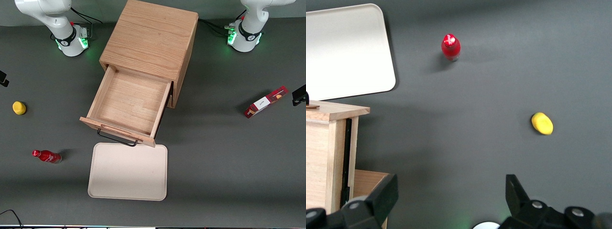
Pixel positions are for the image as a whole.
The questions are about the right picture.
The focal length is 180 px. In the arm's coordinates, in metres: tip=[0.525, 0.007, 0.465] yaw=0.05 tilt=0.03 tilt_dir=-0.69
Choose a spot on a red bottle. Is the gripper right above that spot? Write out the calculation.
Red bottle: pixel (450, 46)
Spot straight below the gripper: (455, 109)
Offset right in the image ≈ -0.005 m
Offset up in the image ≈ 0.171 m
Image right, in the arm's axes = (cos(yaw), sin(yaw)) = (cos(0.05), sin(0.05)) = (0.999, 0.050)
Image up, in the arm's axes = (-sin(yaw), cos(yaw)) = (-0.050, 0.999)
Move = offset right × image right + offset up × image up = -0.005 × (0.999, 0.050) + 0.171 × (-0.050, 0.999) = (-0.014, 0.171) m
Goal = tip + move = (0.525, 0.007) + (-0.014, 0.171) = (0.511, 0.178) m
Length of the move = √((-0.014)² + 0.171²) = 0.172 m
Lined up (within 0.02 m)? 0.172 ≥ 0.02, so no
